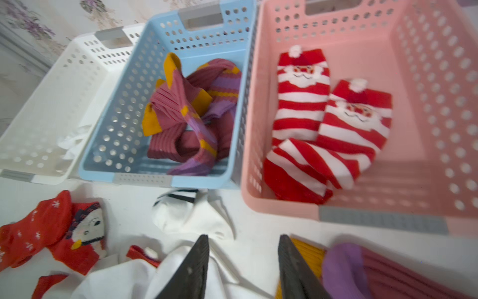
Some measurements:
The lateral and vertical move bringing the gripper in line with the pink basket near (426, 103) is 22.3 centimetres right and 4.3 centimetres up.
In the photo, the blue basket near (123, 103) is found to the left of the gripper.
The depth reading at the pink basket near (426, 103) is 20.1 centimetres.
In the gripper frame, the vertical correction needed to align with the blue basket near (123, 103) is 2.8 centimetres up.
